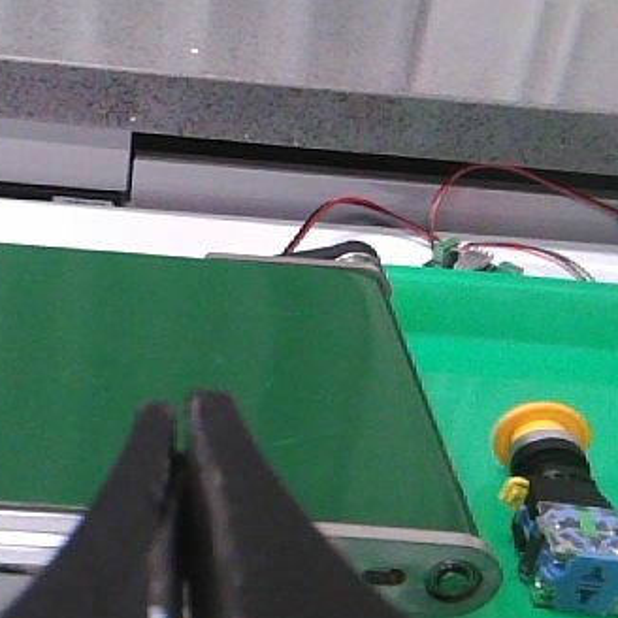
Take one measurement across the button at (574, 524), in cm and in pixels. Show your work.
Real size ≈ 7.9 cm
Edge pixels: (547, 401), (595, 617)
Size in pixels = √((595 - 547)² + (617 - 401)²) = 221 px
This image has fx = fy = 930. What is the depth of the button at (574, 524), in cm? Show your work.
Depth = focal length · real size / size in pixels = 930 · 7.9 / 221 = 33.2 cm
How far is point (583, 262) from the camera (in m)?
0.559
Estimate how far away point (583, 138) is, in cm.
53.7
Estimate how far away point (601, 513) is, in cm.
32.5
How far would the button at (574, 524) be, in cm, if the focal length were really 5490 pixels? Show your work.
Depth = focal length · real size / size in pixels = 5490 · 7.9 / 221 = 196.2 cm
